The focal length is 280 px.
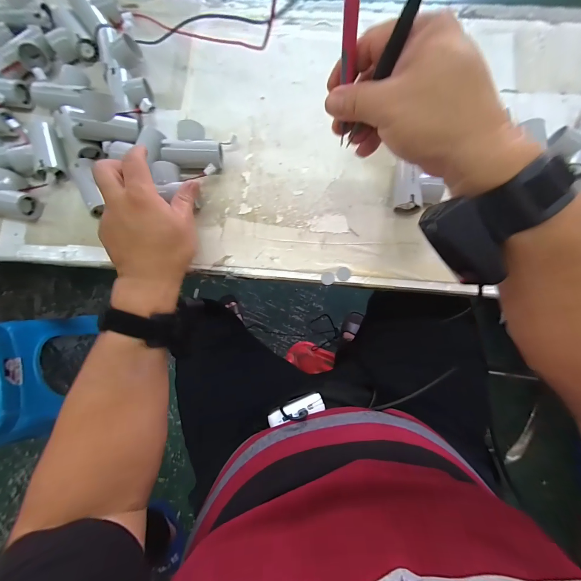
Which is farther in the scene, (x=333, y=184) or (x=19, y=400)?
(x=19, y=400)

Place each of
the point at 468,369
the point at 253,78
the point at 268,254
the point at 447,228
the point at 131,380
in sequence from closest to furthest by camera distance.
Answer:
1. the point at 447,228
2. the point at 131,380
3. the point at 268,254
4. the point at 253,78
5. the point at 468,369

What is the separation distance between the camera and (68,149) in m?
0.399

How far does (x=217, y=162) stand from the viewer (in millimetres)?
364

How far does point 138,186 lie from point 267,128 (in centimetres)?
21.2

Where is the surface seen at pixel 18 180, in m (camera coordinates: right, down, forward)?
(-0.366, -0.147, 0.371)

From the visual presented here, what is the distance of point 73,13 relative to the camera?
40.4cm

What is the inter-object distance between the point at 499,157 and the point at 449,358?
362 mm

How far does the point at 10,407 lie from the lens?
0.638 m

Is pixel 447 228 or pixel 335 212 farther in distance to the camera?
pixel 335 212

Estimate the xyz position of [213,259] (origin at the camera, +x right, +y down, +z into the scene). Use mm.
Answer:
(-101, -41, 364)

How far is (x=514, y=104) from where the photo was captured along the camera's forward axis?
39.3 cm

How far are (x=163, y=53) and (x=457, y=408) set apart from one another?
0.693 m

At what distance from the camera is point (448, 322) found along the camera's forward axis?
1.509ft

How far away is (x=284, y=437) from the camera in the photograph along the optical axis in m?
0.300

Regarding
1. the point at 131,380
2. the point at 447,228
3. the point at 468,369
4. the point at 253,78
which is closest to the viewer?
the point at 447,228

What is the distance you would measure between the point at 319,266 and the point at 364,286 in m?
0.063

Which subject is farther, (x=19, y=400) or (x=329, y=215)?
(x=19, y=400)

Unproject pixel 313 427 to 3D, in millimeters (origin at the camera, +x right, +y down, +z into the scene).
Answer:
(25, 150, 304)

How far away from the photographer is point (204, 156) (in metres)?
0.358

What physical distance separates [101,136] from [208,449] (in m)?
0.525

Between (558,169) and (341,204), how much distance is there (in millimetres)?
224

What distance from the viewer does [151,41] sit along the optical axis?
0.408m
